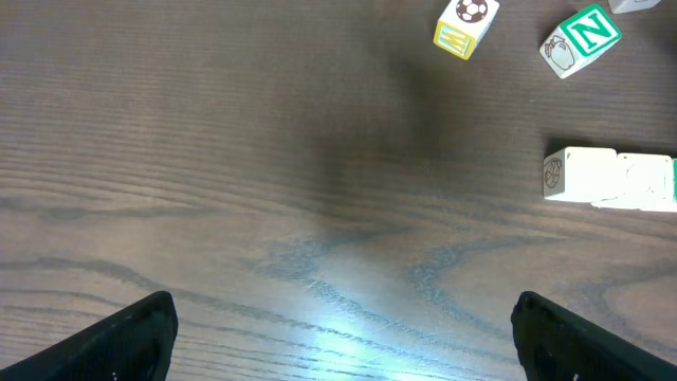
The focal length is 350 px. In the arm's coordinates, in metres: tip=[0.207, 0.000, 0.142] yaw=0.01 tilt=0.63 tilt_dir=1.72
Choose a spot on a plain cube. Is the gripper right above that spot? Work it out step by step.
Plain cube: at (582, 175)
Where the gripper would land: (360, 274)
Error right in the image ≈ 0.137 m
Error up in the image ≈ 0.062 m
Image right, in the arm's axes = (cos(yaw), sin(yaw)) = (cos(0.01), sin(0.01)) = (1.000, 0.010)
Image up, in the arm's axes = (-sin(yaw), cos(yaw)) = (-0.010, 1.000)
Move = error right × image right + error up × image up = 0.137 × (1.000, 0.010) + 0.062 × (-0.010, 1.000) = (0.136, 0.063) m
Goal = tip + move = (0.207, 0.000) + (0.136, 0.063) = (0.343, 0.063) m
Length of the move = √(0.136² + 0.063²) = 0.150 m
Lined up (within 0.02 m)? 0.150 ≥ 0.02, so no
